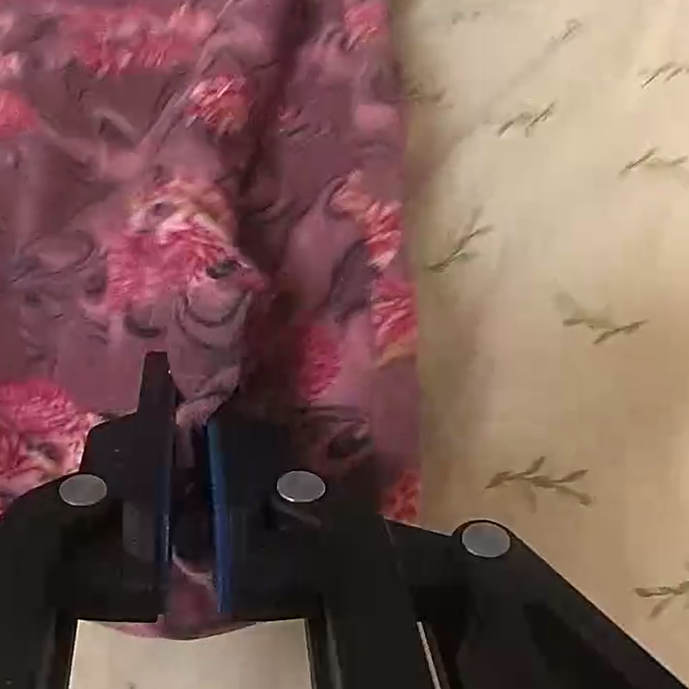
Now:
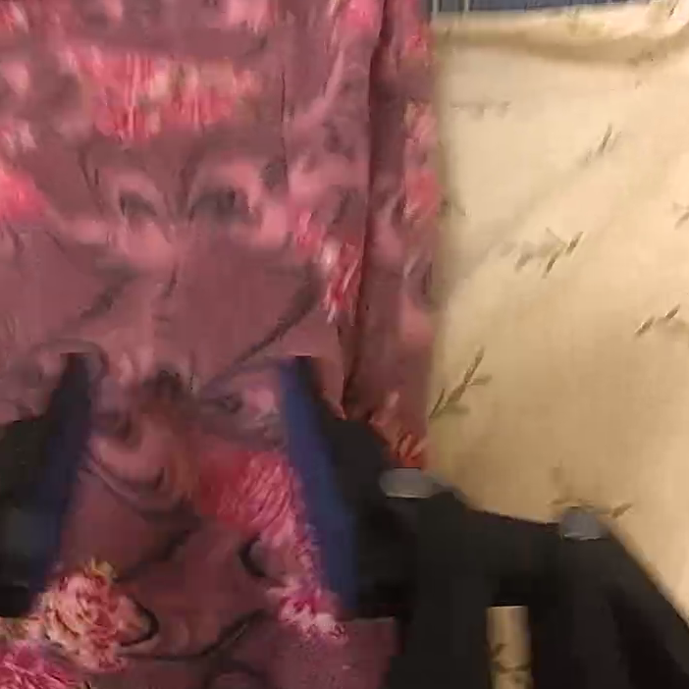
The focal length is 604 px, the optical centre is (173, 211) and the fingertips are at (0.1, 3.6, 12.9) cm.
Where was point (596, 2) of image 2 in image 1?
out of view
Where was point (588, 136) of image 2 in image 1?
[554, 29]
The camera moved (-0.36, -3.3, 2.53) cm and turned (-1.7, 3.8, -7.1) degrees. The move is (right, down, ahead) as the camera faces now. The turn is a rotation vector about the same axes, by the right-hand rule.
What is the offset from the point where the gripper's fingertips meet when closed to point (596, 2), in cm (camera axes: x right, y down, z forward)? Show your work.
Match in image 1: out of view, so can't triangulate
Estimated depth ≈ 21.1 cm
Right of the camera ≈ 19.1 cm
Down from the camera ≈ -9.5 cm
Offset = (right, down, depth) - fingertips = (19.1, -9.5, 21.1) - (0.1, 3.6, 12.9) = (19.0, -13.1, 8.2) cm
If I closed now, would that point be between the fingertips? no
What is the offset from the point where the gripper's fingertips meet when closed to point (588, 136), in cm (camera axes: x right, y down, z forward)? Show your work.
Match in image 1: (554, 29)
Lens distortion: too large to triangulate
Estimated depth ≈ 17.5 cm
Right of the camera ≈ 14.6 cm
Down from the camera ≈ -2.6 cm
Offset = (right, down, depth) - fingertips = (14.6, -2.6, 17.5) - (0.1, 3.6, 12.9) = (14.5, -6.2, 4.6) cm
If I closed now, would that point be between the fingertips? no
